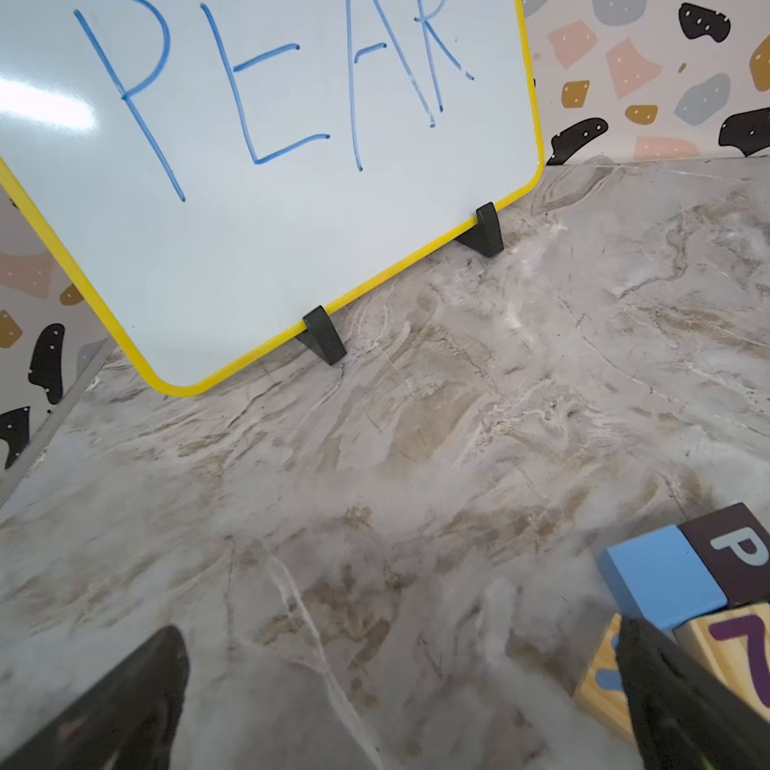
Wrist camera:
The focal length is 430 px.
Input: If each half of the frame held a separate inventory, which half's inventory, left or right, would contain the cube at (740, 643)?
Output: right
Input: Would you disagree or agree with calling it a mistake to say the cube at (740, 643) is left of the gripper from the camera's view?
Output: agree
